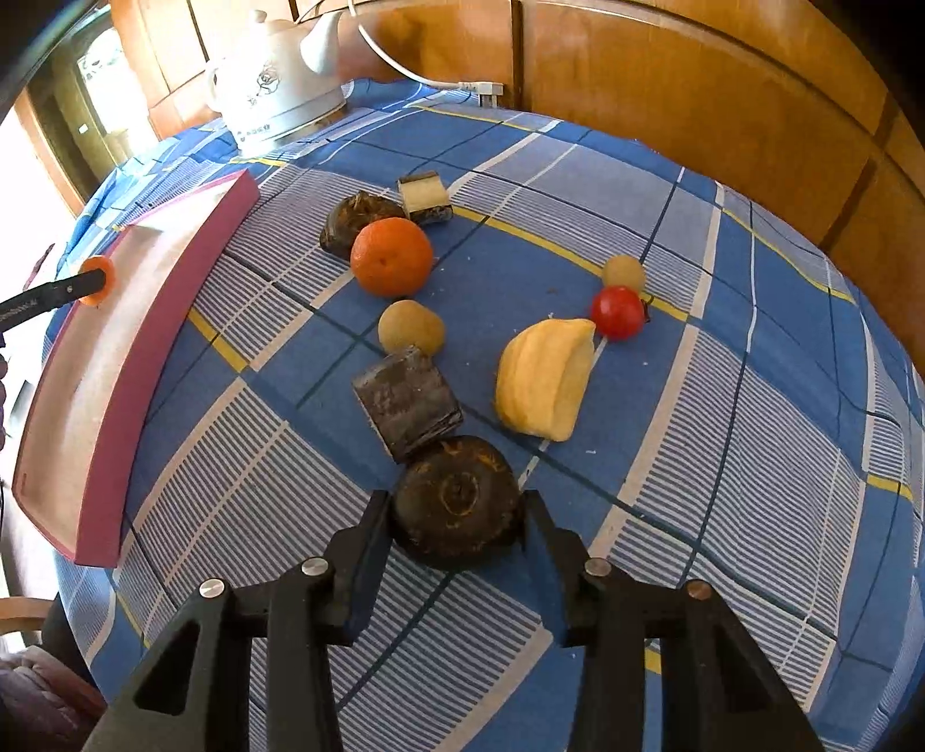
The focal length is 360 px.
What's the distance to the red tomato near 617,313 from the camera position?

14.3 cm

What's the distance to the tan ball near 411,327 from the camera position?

13.9 cm

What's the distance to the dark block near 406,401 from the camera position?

11.2 cm

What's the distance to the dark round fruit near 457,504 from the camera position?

10.5 cm

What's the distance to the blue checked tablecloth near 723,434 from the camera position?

13.0 cm

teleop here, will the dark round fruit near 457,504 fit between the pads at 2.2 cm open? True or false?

False

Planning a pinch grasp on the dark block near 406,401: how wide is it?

2.7 cm

